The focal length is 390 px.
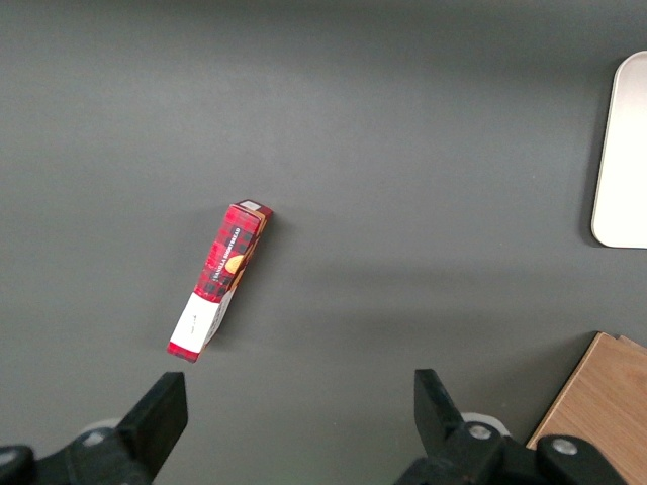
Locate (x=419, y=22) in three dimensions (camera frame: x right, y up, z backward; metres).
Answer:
(0.124, 0.302, -0.522)

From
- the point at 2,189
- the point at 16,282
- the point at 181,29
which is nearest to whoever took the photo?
the point at 2,189

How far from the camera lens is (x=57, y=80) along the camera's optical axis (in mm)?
529

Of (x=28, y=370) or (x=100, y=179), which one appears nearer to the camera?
(x=100, y=179)

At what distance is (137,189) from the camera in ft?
1.814

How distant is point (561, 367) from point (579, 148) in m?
0.333

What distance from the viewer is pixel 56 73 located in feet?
1.729

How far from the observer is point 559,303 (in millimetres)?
589

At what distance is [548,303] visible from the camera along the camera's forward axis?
58.9 centimetres

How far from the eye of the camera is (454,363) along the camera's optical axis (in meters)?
0.607

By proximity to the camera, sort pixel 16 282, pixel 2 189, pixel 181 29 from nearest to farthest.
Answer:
pixel 2 189, pixel 181 29, pixel 16 282

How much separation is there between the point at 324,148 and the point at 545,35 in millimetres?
336

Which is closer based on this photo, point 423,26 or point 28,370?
point 423,26

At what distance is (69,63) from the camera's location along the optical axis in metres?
0.525

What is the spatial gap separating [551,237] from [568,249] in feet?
0.106

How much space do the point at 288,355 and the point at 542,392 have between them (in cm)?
40.6

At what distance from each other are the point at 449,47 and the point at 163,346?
597 mm

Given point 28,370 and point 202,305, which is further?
point 28,370

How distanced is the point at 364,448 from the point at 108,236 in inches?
20.13

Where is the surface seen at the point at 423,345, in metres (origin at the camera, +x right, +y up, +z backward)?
(0.148, -0.149, -0.599)

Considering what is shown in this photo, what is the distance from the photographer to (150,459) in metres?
0.113

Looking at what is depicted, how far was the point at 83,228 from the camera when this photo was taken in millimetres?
561

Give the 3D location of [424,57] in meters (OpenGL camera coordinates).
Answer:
(0.133, 0.259, -0.530)
